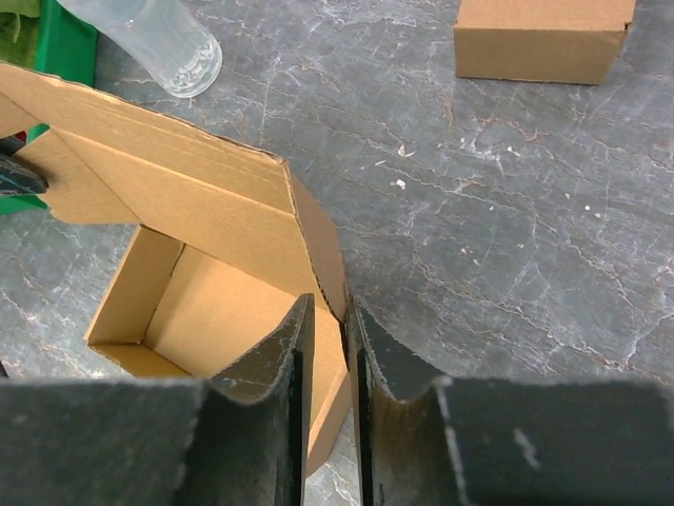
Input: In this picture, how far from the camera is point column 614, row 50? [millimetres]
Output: 226 millimeters
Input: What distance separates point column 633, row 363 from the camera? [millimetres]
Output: 226 millimeters
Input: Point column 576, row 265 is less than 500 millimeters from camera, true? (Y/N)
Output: Y
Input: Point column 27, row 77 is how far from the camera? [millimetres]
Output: 161 millimeters
